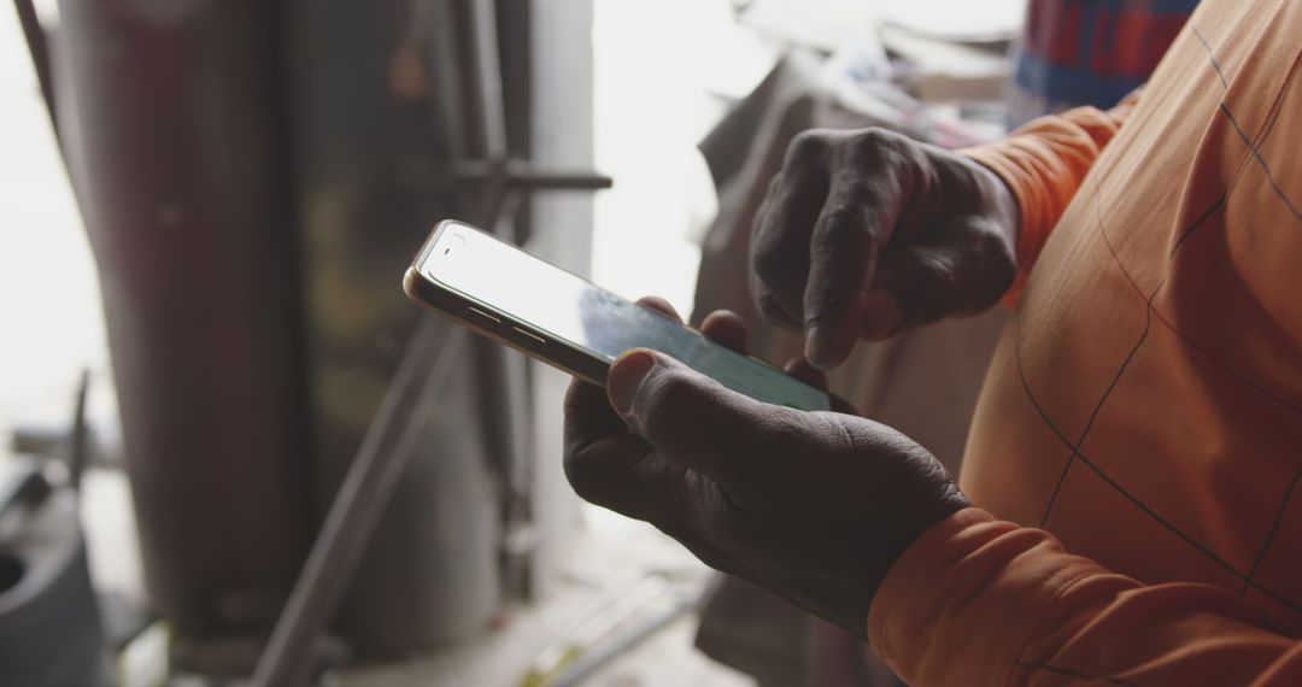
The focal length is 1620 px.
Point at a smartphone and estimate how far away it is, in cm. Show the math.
Position in the image: (570, 317)
Edges: (414, 263), (828, 407)
Size in the image = √((828 − 414)² + (407 − 263)²) = 438 px
True size ≈ 13.8 cm
Depth = focal length × true size / size in the image = 1620 × 13.8 / 438 = 51.0 cm
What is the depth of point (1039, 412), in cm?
47.8
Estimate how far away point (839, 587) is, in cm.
43.7
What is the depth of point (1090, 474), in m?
0.453
